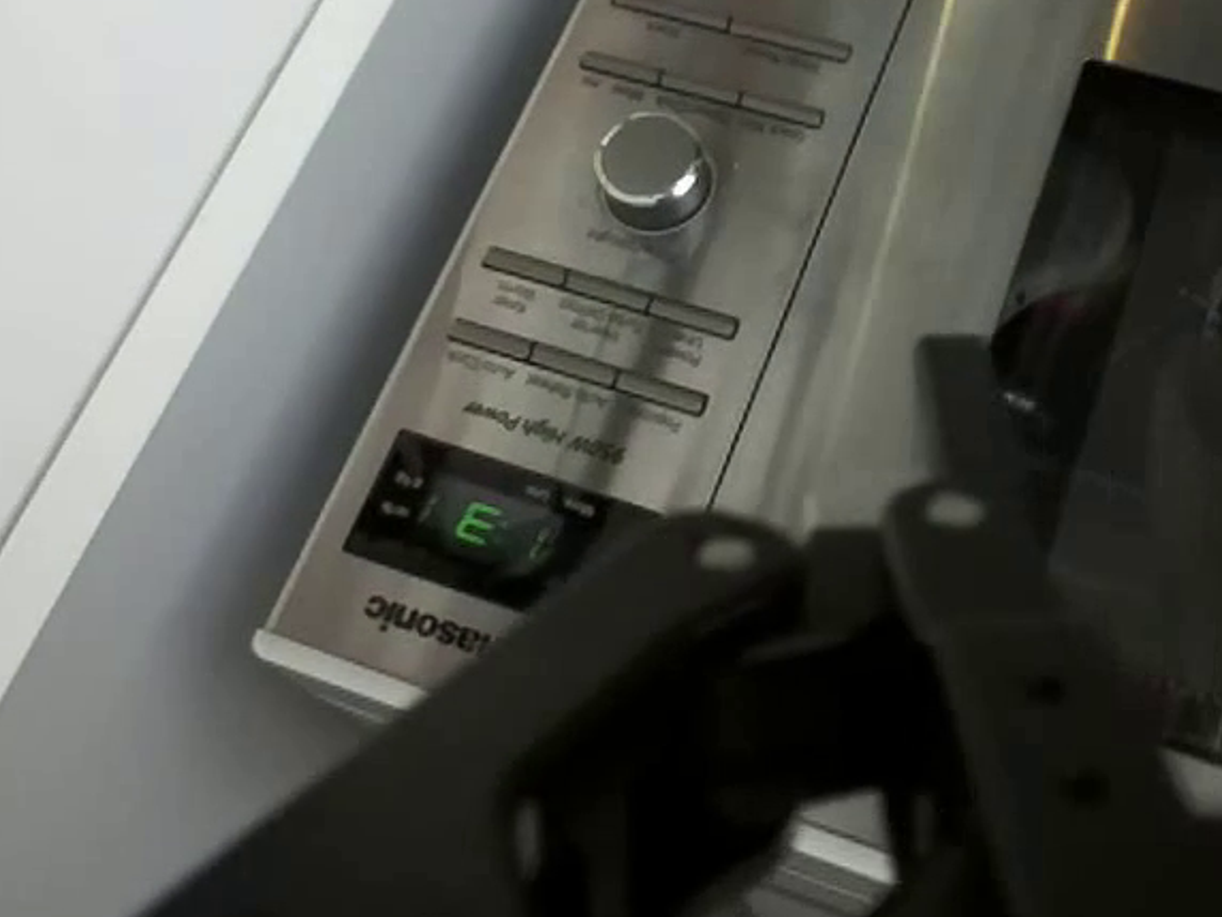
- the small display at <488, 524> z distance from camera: 37 centimetres
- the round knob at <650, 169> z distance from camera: 39 centimetres
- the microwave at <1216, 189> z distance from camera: 44 centimetres
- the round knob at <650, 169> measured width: 3 centimetres
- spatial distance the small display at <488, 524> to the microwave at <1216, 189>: 22 centimetres
